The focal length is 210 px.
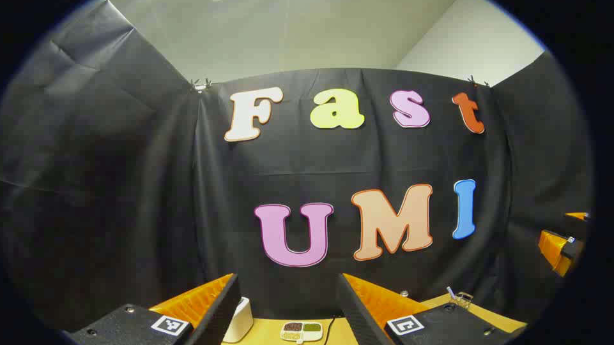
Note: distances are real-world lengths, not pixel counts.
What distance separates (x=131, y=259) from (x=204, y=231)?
381mm

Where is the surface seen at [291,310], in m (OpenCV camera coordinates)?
(-0.051, 0.635, 0.649)

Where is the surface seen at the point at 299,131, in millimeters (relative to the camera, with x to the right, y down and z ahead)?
(-27, -192, 816)

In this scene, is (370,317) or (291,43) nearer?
(370,317)

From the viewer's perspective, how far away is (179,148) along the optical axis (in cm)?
73.5

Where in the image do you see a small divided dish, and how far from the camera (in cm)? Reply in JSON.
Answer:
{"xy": [302, 331], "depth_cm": 53.1}

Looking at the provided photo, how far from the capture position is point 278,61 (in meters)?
1.937

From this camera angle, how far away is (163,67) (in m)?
0.626

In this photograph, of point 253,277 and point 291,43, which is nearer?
point 253,277

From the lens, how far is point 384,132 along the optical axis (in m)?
0.795

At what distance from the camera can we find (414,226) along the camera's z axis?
676mm

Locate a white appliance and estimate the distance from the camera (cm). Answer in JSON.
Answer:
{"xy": [238, 320], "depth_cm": 49.4}

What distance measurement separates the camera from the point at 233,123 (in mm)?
856

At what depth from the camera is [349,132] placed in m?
0.802

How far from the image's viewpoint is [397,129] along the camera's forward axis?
0.795 meters

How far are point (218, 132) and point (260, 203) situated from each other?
41.9cm

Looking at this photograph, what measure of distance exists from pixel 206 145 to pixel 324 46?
1857mm

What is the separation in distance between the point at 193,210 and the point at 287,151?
0.488 meters

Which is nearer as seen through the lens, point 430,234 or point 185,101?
point 430,234
